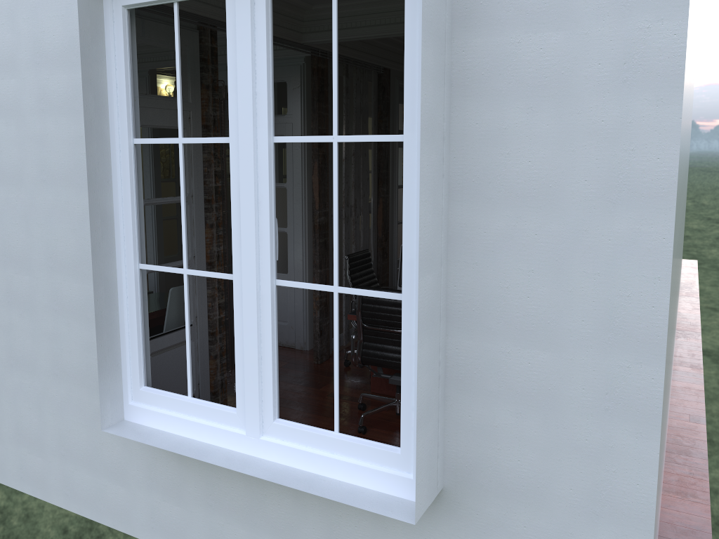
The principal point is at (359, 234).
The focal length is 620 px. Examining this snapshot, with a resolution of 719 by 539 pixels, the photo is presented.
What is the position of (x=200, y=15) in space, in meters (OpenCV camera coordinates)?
(-1.03, -1.41, 4.01)

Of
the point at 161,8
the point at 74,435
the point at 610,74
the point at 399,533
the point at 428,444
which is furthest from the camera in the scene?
the point at 161,8

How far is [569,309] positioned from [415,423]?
653 mm

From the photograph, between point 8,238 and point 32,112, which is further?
point 8,238

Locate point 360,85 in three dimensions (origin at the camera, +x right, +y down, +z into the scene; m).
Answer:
(0.01, -1.47, 6.11)

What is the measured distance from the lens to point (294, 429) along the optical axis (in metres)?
2.42

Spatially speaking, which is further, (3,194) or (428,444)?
(3,194)

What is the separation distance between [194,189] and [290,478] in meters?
2.40

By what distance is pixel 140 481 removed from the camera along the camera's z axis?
3059mm

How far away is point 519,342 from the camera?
2.09 meters

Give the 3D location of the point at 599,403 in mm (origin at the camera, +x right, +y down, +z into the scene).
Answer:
(766, 538, 1985)

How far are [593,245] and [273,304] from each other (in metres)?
1.19

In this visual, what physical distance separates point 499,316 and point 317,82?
3.67 metres

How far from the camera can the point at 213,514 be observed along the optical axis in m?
2.85

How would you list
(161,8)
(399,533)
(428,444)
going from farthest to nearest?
1. (161,8)
2. (399,533)
3. (428,444)

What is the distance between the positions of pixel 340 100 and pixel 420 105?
672 cm

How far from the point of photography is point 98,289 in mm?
2689

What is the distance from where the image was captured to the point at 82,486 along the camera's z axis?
10.8ft

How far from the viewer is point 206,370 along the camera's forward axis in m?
4.44

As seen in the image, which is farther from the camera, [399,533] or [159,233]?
[159,233]

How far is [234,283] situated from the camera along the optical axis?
2.48 metres

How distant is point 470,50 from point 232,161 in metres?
0.99

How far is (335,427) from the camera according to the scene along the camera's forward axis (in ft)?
7.73
